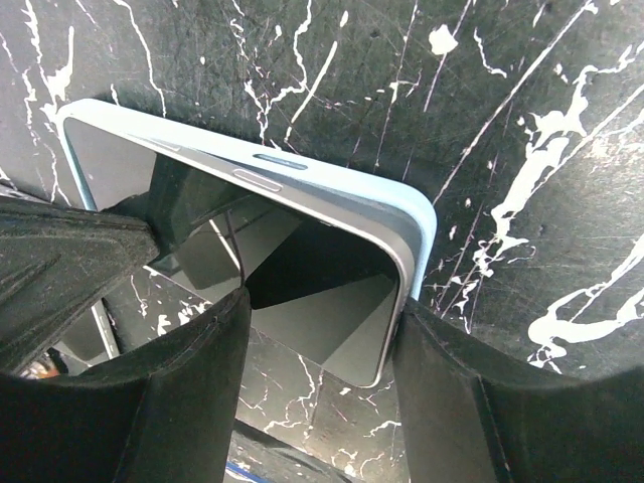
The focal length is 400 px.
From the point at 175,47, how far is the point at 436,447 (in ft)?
0.454

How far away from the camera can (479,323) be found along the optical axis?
14.5 cm

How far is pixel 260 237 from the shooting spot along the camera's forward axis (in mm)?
127

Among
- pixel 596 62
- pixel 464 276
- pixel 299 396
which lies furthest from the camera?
pixel 299 396

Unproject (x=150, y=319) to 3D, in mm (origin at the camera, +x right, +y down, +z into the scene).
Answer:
(-106, 46, 242)

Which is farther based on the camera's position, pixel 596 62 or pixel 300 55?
pixel 300 55

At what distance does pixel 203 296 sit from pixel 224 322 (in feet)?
0.217

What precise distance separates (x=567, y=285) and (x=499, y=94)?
64 millimetres

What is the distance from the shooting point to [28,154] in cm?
19.4

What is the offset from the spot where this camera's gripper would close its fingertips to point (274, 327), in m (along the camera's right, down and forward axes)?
(-0.017, 0.012, 0.004)

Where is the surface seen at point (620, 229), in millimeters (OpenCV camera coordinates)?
(82, -4, 107)

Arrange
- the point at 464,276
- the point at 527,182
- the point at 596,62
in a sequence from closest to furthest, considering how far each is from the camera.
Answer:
the point at 596,62
the point at 527,182
the point at 464,276

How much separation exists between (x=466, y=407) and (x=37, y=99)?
20.1 cm

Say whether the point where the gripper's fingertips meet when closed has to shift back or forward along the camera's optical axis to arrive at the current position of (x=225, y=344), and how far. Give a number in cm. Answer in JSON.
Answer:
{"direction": "back", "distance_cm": 4.0}

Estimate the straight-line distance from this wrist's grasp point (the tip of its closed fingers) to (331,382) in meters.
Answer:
0.076

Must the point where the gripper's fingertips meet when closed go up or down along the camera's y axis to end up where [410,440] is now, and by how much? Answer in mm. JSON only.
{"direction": "down", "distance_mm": 36}

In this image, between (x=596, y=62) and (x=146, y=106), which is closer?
(x=596, y=62)

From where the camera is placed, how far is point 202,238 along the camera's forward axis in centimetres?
14.5

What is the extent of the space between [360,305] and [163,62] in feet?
0.344

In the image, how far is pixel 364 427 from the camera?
217 millimetres

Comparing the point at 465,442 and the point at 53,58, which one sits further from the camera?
the point at 53,58

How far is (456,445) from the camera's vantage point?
0.244 feet

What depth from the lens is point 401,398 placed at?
123 mm

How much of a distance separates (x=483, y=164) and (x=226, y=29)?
8.6cm

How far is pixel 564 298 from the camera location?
0.125m

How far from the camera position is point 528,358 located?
145 millimetres

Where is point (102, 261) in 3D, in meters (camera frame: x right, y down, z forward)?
(-0.081, 0.006, 0.144)
